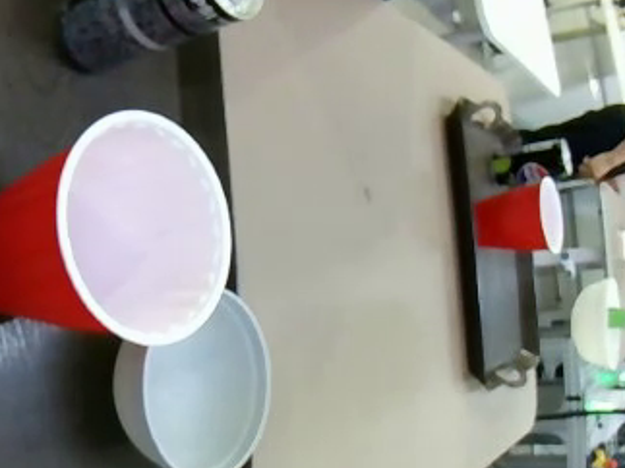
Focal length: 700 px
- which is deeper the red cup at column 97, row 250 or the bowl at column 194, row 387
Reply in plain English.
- The bowl is more distant.
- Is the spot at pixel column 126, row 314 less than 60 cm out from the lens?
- yes
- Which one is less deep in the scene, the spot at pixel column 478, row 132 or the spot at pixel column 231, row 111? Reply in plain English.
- That's the spot at pixel column 231, row 111.
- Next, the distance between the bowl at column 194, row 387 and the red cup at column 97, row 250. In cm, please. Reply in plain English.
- Approximately 13.2 cm.
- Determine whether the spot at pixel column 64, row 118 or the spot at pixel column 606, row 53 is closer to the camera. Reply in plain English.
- The spot at pixel column 64, row 118.
